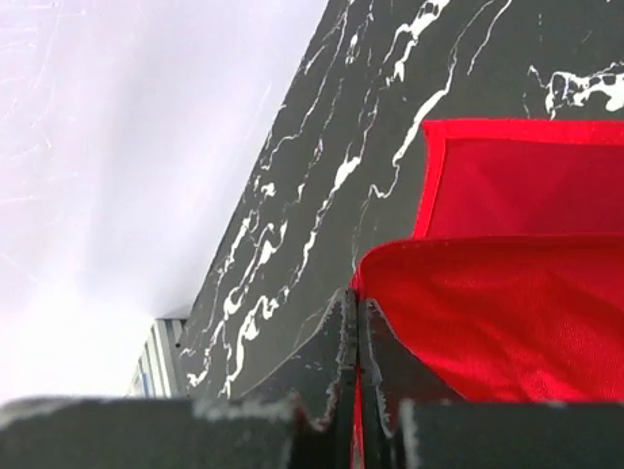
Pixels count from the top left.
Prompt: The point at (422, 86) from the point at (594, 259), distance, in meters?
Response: Close to 0.145 meters.

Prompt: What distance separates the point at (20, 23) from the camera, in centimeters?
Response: Its depth is about 38.3 centimeters.

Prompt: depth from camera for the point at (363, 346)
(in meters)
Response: It's 0.103 meters away.

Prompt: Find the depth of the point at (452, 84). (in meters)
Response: Maybe 0.255 meters.

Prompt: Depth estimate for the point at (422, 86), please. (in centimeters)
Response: It's 27.4 centimeters away.

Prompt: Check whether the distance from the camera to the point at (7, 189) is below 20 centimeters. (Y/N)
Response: N

